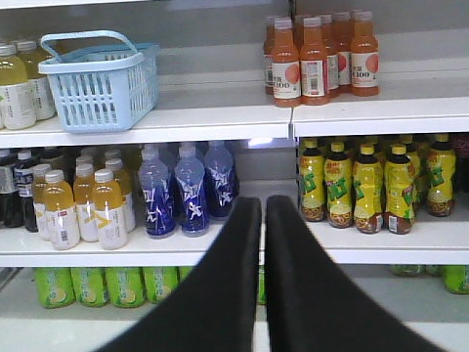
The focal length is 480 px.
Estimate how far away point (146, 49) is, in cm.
107.5
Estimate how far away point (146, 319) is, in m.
0.067
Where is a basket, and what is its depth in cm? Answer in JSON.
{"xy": [104, 84], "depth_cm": 96.7}
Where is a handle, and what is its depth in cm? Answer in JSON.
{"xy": [43, 42], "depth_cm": 97.5}
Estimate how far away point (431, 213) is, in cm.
115.5
